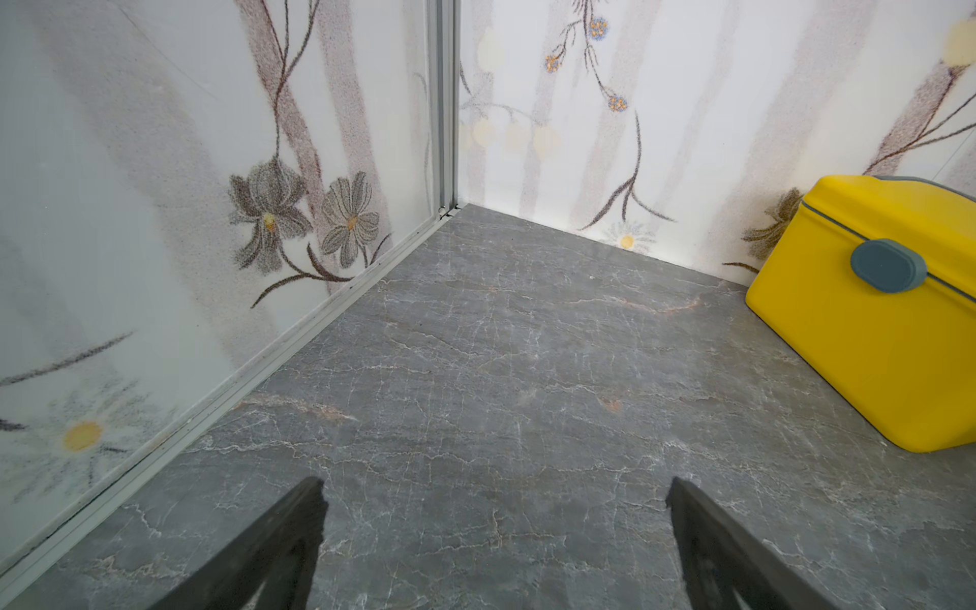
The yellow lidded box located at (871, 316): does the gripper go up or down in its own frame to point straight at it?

down

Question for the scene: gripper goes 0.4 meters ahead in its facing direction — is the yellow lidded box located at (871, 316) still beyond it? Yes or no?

no

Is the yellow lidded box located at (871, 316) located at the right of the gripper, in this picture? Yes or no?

yes

